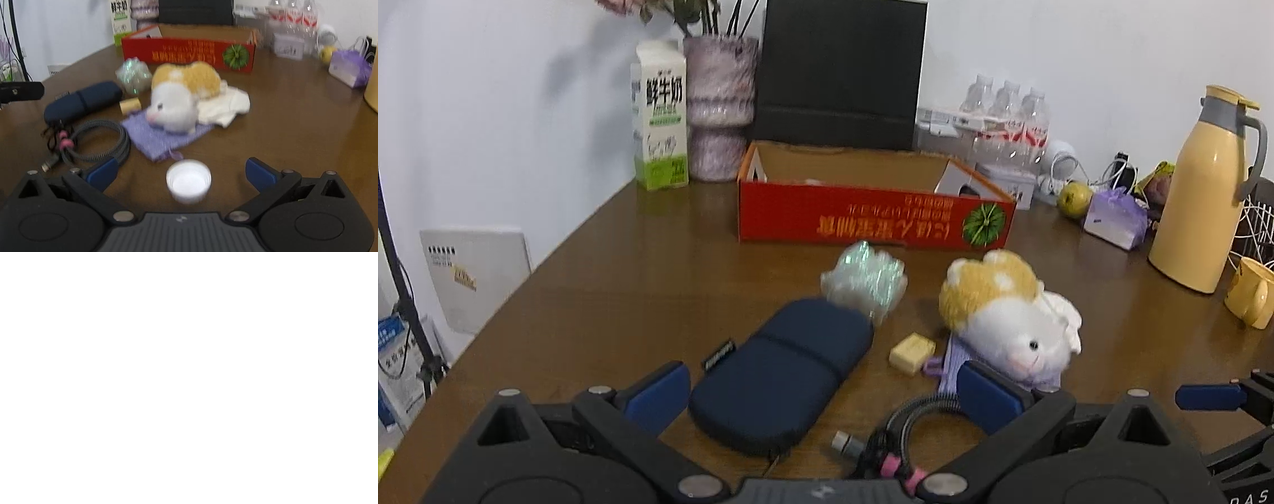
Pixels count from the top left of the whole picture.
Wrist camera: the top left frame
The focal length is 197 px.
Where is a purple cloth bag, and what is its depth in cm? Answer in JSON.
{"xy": [166, 138], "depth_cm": 23.3}
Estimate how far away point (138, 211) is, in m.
0.160
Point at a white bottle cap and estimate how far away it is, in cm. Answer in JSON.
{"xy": [188, 180], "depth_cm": 17.0}
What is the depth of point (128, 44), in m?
0.461
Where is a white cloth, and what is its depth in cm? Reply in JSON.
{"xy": [227, 106], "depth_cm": 26.5}
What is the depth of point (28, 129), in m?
0.265
